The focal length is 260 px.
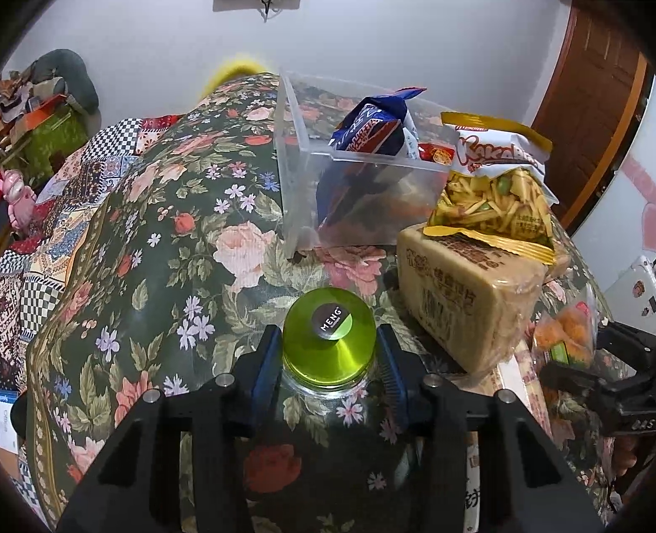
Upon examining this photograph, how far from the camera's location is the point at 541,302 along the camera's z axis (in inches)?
6.76

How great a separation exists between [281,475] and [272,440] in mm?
18

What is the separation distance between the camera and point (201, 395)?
6.6cm

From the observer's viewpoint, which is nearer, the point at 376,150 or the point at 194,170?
the point at 376,150

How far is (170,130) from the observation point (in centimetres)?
31.5

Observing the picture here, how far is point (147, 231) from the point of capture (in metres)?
0.155

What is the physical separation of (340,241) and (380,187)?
4.8 centimetres

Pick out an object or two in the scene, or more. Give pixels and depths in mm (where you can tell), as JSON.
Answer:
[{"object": "clear plastic bin", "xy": [363, 192]}, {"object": "tan wrapped block", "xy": [468, 301], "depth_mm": 91}, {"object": "blue snack packet", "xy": [372, 129], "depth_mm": 108}, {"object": "green lid", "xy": [330, 343], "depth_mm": 100}]

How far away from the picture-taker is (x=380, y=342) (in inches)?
4.08

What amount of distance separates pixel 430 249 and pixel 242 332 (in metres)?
0.104

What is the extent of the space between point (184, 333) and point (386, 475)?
0.127 meters

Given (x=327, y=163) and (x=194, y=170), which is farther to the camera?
(x=194, y=170)

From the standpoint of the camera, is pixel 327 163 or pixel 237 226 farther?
pixel 237 226

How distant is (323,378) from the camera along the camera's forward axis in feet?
0.334

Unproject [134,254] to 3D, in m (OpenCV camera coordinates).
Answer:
(-0.140, -0.009, 0.147)

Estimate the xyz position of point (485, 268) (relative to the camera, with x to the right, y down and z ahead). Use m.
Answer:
(0.060, 0.001, 0.085)

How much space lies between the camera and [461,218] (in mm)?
106

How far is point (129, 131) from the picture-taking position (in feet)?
1.722
